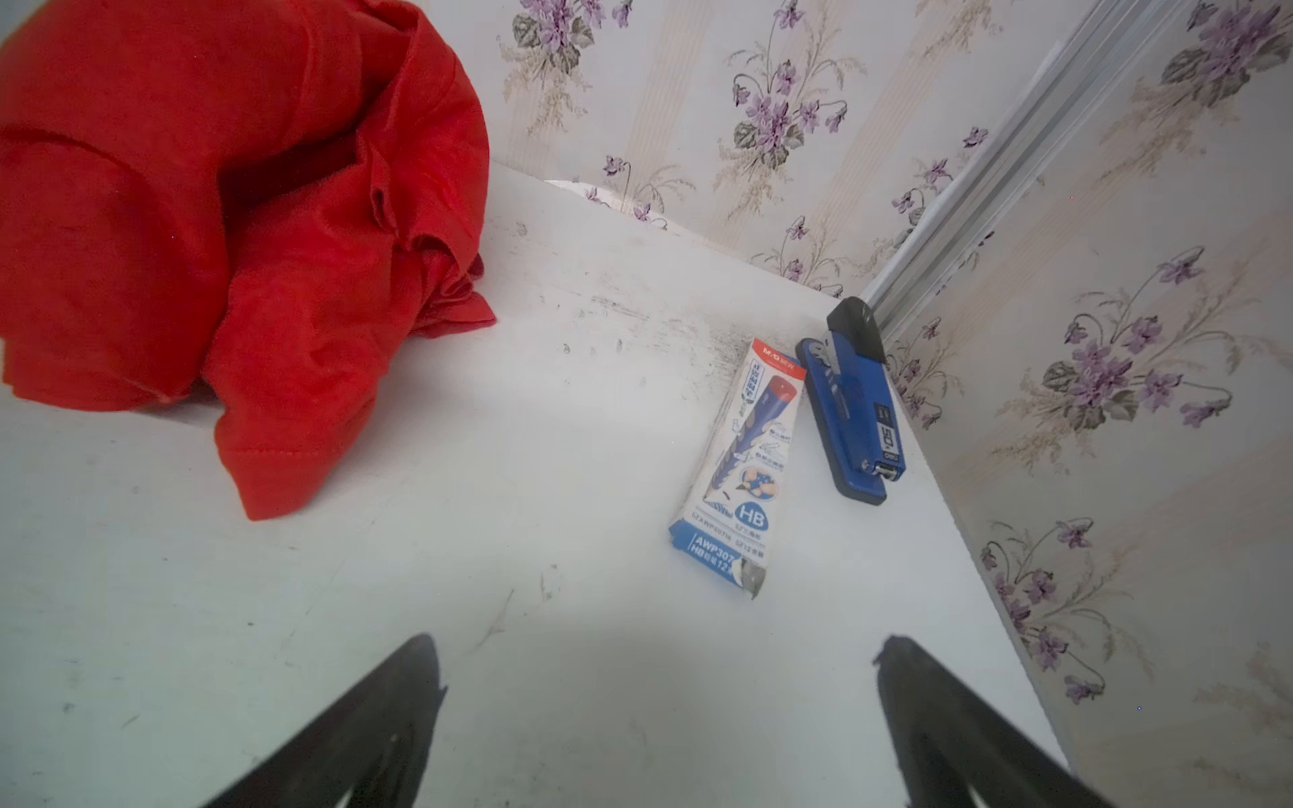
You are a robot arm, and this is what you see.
If one arm comes in from the left edge of the photo and another from the right, which arm is farther from the blue stapler, left or right?

left

If this photo were printed on thin paper and viewed from the back against a light, which side would the red cloth @ (244, 153) be on, right or left?

right

Suppose the image were accidentally flipped top-to-bottom. On which side of centre would the blue stapler then be, left or right?

right

If the photo were mistakenly rotated 180 degrees and then flipped left-to-right, which side of centre would the red cloth @ (244, 153) be on, right or left?

left

